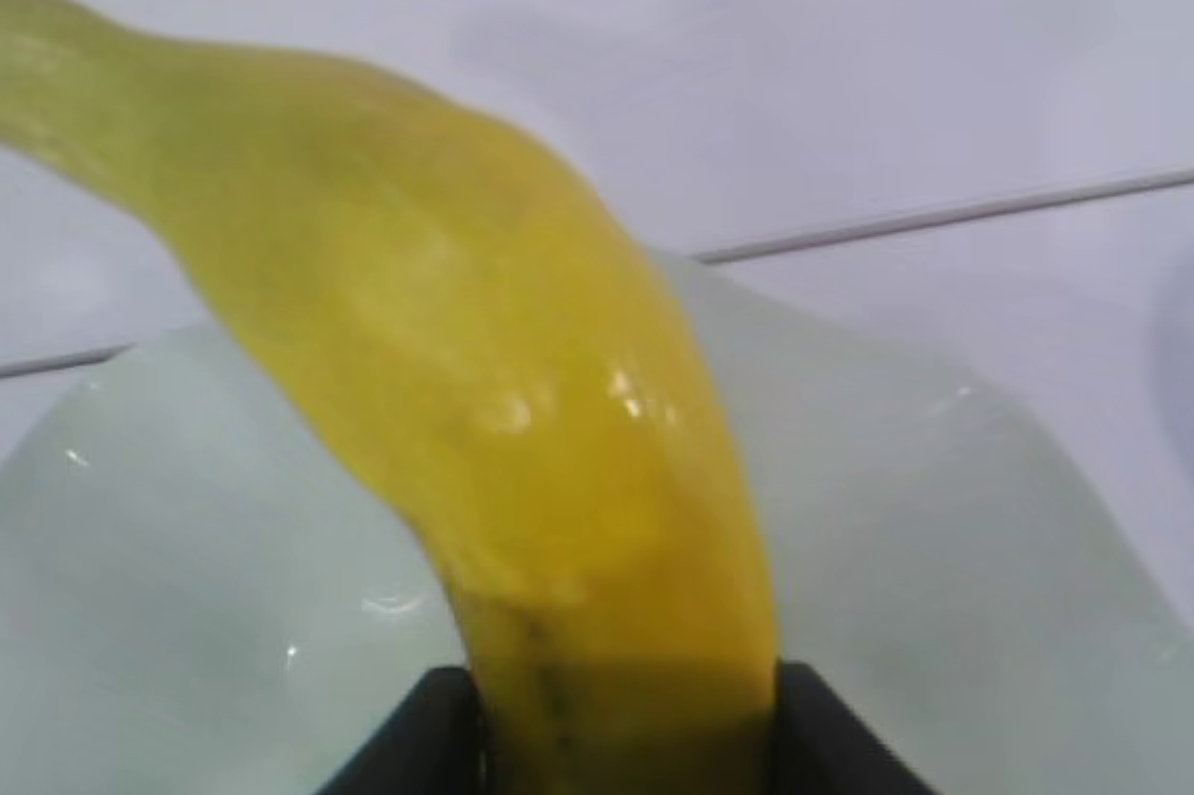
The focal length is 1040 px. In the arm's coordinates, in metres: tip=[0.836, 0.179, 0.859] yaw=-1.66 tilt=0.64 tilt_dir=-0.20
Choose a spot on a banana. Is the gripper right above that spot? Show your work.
Banana: at (444, 301)
Where the gripper would land: (619, 740)
Offset right in the picture ≈ -0.020 m
Offset up in the picture ≈ 0.035 m
Picture right, in the arm's axes = (cos(yaw), sin(yaw)) = (cos(-1.66), sin(-1.66)) = (-0.089, -0.996)
Picture up, in the arm's axes = (-sin(yaw), cos(yaw)) = (0.996, -0.089)
Move = offset right × picture right + offset up × picture up = -0.020 × (-0.089, -0.996) + 0.035 × (0.996, -0.089) = (0.037, 0.017) m
Target = tip + move = (0.836, 0.179) + (0.037, 0.017) = (0.873, 0.196) m
Distance to move = √(0.037² + 0.017²) = 0.041 m
Lined up (within 0.02 m)? 0.041 ≥ 0.02, so no
